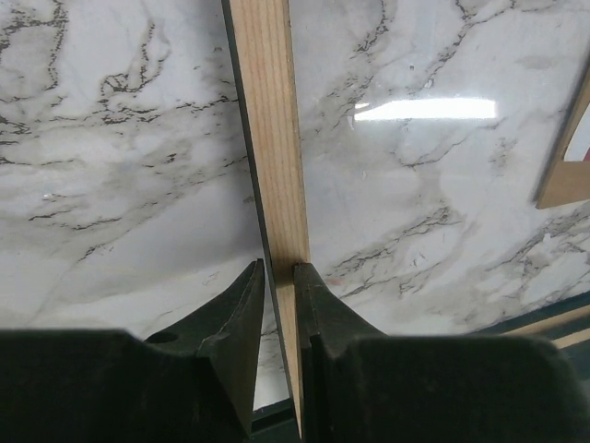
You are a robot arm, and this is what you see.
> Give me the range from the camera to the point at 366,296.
20.4 cm
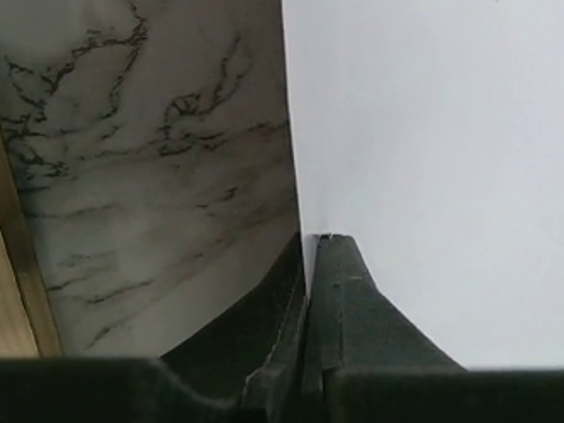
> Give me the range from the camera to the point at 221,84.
16.8 cm
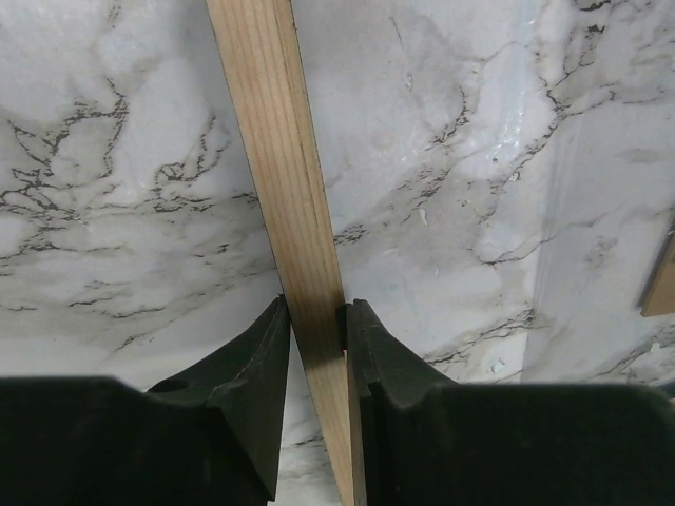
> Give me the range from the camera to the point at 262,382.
8.5 cm
